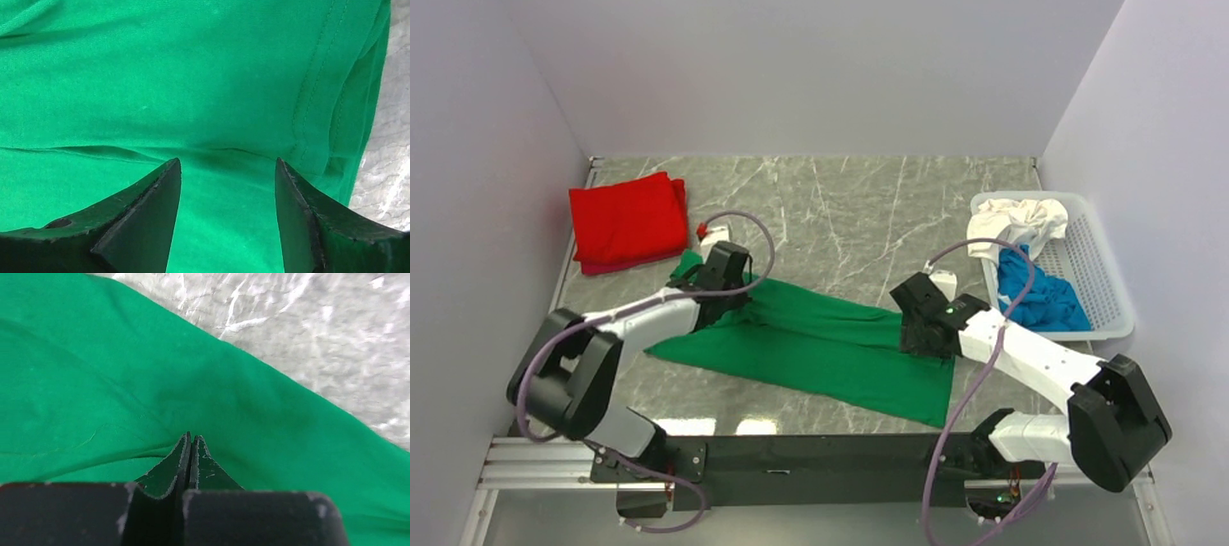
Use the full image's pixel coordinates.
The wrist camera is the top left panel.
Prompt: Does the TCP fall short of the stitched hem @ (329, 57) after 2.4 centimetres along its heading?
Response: Yes

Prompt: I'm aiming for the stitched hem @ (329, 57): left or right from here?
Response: Right

